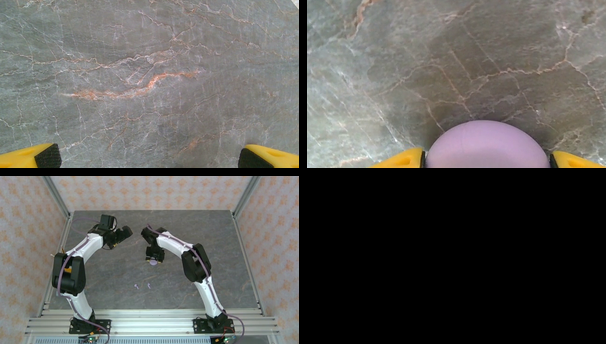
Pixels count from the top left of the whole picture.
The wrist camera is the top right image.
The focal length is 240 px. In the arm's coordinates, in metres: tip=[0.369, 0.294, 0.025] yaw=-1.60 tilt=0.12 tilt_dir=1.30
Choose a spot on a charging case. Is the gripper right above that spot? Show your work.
Charging case: at (488, 164)
Spot straight below the gripper: (492, 163)
Error right in the picture ≈ 0.000 m
Error up in the picture ≈ 0.011 m
Picture right, in the arm's axes = (cos(yaw), sin(yaw)) = (cos(-1.60), sin(-1.60)) = (-0.029, -1.000)
Picture up, in the arm's axes = (-sin(yaw), cos(yaw)) = (1.000, -0.029)
Move = error right * picture right + error up * picture up = 0.000 * (-0.029, -1.000) + 0.011 * (1.000, -0.029) = (0.011, 0.000) m
Target = tip + move = (0.369, 0.294) + (0.011, 0.000) = (0.380, 0.294) m
Length of the move = sqrt(0.011^2 + 0.000^2) = 0.011 m
Lined up (within 0.02 m)? 0.011 < 0.02, so yes
